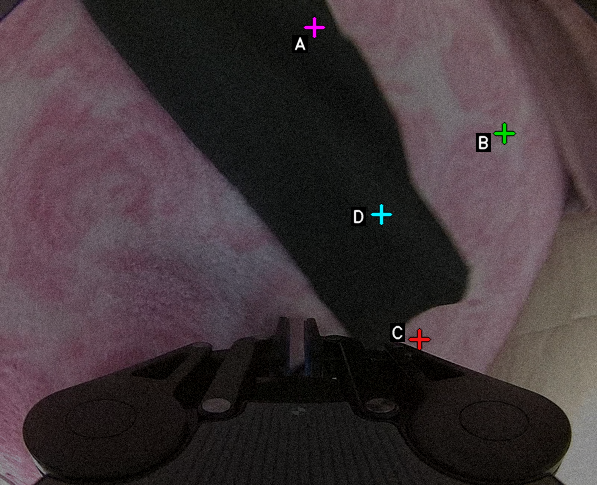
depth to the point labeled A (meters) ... 0.12
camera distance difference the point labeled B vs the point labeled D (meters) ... 0.03
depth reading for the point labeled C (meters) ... 0.21
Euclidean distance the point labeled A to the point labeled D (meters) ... 0.12
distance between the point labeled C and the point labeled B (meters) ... 0.22
